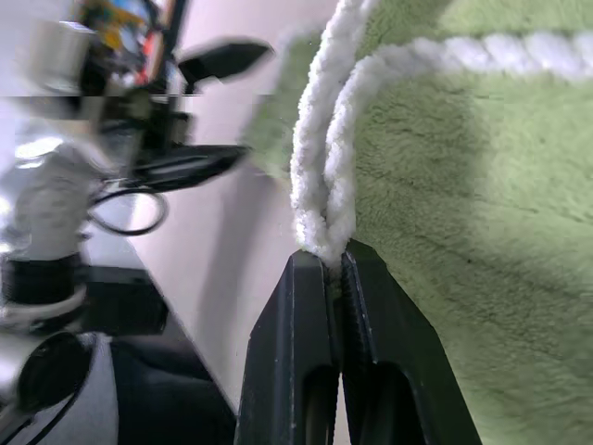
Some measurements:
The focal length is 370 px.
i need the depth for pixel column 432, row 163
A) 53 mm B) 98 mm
B
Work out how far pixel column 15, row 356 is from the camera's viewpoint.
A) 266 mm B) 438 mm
A
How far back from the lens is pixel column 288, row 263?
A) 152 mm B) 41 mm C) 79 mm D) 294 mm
C
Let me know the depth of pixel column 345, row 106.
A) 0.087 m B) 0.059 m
A
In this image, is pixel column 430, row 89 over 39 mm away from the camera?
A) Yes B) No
A
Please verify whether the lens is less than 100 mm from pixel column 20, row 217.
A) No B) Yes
A
